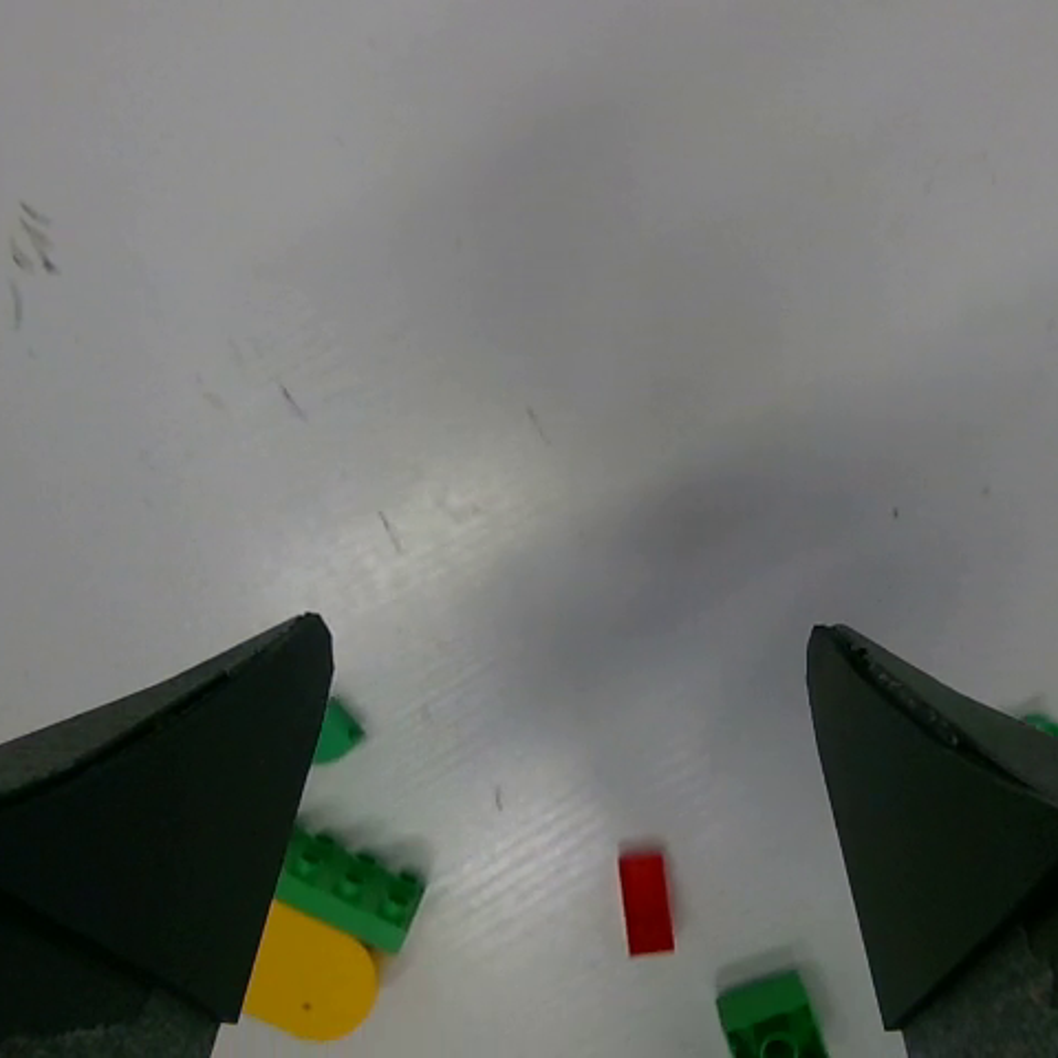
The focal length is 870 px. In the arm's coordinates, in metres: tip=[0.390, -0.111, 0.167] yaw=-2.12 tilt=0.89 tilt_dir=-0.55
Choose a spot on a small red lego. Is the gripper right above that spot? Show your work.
Small red lego: at (640, 869)
Spot straight below the gripper: (586, 587)
Error right in the picture ≈ 0.020 m
Error up in the picture ≈ -0.098 m
Picture right, in the arm's axes = (cos(yaw), sin(yaw)) = (cos(-2.12), sin(-2.12)) = (-0.522, -0.853)
Picture up, in the arm's axes = (-sin(yaw), cos(yaw)) = (0.853, -0.522)
Move = error right · picture right + error up · picture up = 0.020 · (-0.522, -0.853) + (-0.098) · (0.853, -0.522) = (-0.094, 0.034) m
Goal = tip + move = (0.390, -0.111) + (-0.094, 0.034) = (0.296, -0.077) m
Distance to move = √((-0.094)² + 0.034²) = 0.100 m
Lined up (within 0.02 m)? 0.100 ≥ 0.02, so no
